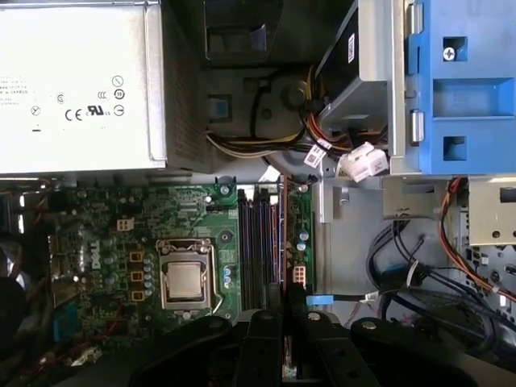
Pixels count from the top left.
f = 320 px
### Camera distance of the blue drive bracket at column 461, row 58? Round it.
14 cm

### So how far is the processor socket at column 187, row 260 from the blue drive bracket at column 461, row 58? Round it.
25 cm

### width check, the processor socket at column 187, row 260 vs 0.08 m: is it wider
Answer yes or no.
no

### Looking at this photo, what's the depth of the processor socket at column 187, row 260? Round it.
29 cm

